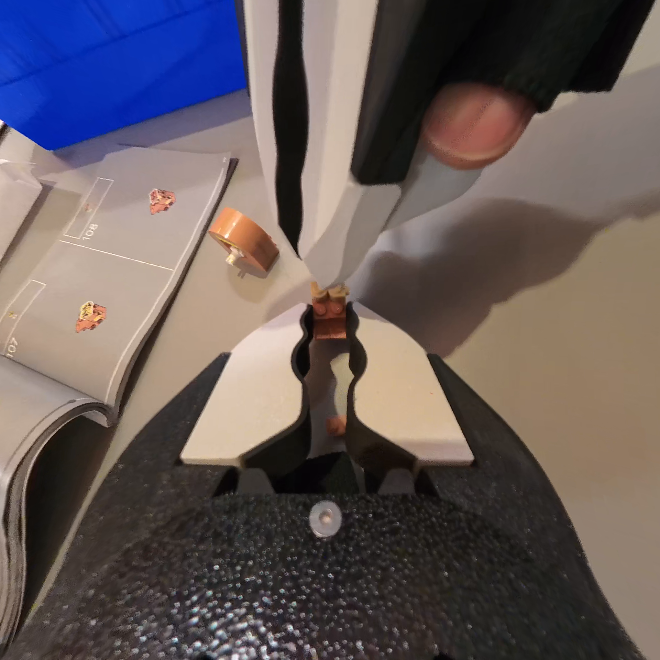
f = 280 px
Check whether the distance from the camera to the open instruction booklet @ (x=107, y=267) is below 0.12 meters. no
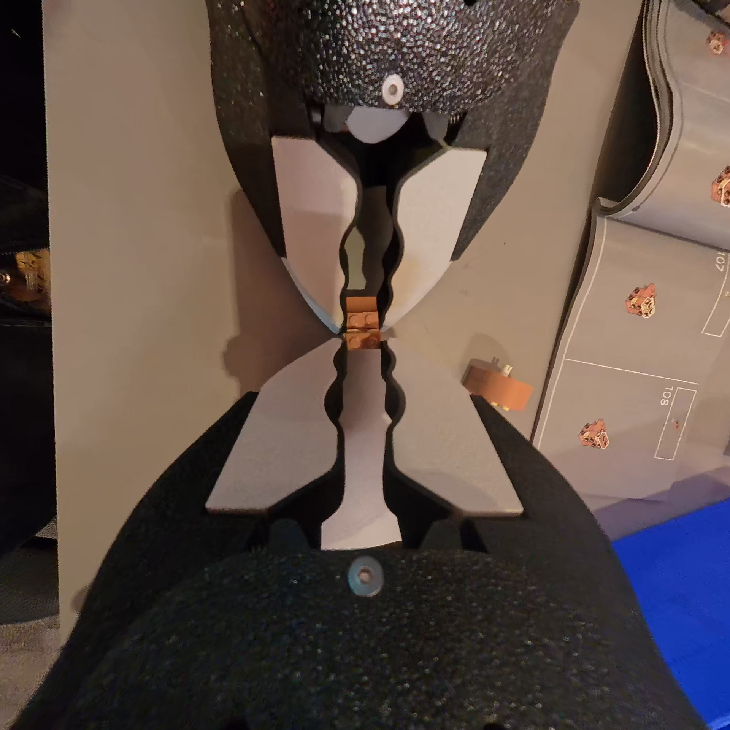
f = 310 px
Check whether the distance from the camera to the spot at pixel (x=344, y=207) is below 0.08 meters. no
